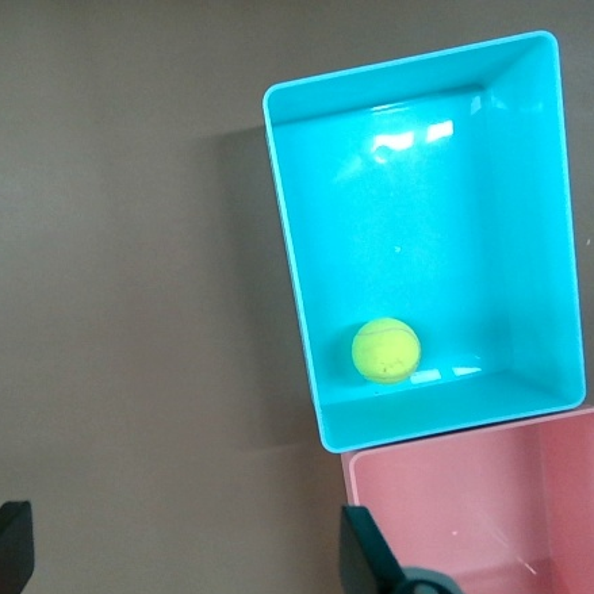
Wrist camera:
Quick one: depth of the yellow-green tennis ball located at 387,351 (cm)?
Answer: Approximately 49cm.
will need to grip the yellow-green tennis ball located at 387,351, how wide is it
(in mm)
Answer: That'd be about 63mm.
